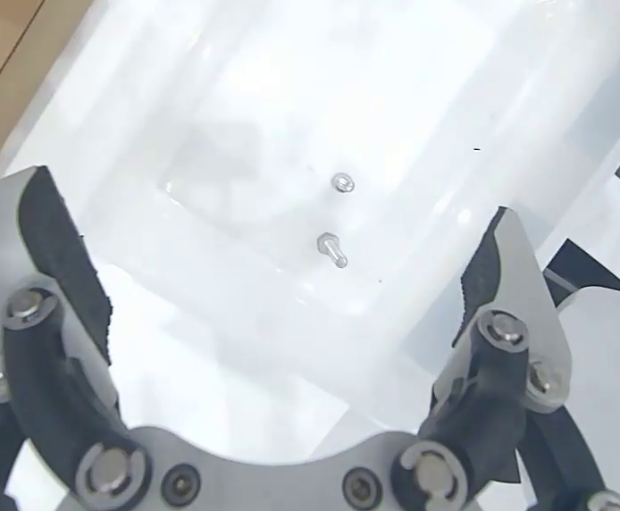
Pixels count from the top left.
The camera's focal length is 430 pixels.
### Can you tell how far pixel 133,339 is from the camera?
It's about 0.293 m away.

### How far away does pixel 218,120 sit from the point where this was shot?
I'd say 0.256 m.

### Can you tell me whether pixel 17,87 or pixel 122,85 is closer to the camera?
Pixel 17,87 is nearer.

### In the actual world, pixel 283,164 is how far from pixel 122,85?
Best guess: 0.112 m.

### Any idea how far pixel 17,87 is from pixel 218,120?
Roughly 0.113 m in a straight line.

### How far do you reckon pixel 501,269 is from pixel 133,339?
Estimated: 0.257 m.

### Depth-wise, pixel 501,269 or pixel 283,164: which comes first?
Pixel 501,269 is the nearer one.

